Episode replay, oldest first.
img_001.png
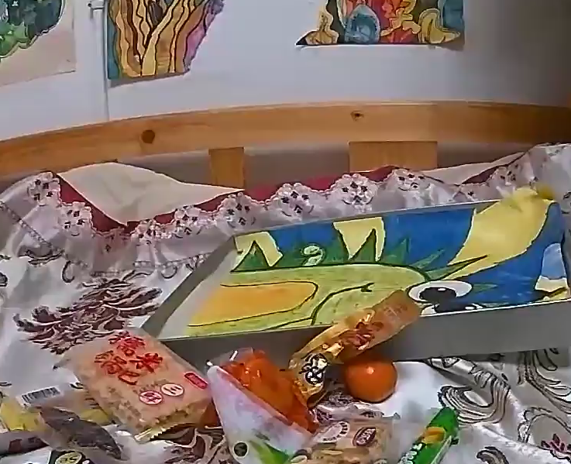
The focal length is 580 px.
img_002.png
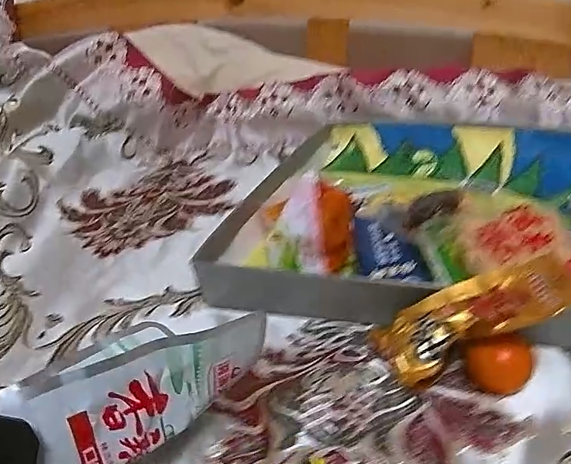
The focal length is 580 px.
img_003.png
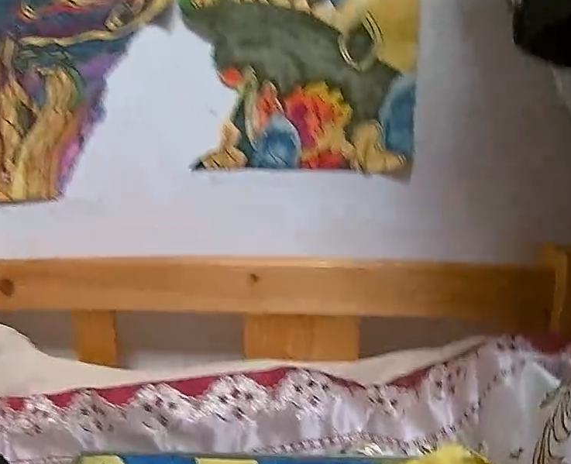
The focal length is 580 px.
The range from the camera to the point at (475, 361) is 0.475 metres.
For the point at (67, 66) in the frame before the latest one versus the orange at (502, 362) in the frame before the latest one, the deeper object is the point at (67, 66) in the frame before the latest one.
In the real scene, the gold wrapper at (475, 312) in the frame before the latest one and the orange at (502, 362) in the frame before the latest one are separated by 0.027 metres, point to point.
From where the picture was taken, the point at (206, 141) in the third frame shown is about 0.629 metres away.
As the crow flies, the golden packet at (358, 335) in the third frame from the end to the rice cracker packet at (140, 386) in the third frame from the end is 0.147 metres.
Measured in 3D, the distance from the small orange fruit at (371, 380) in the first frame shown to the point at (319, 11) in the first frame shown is 0.612 metres.
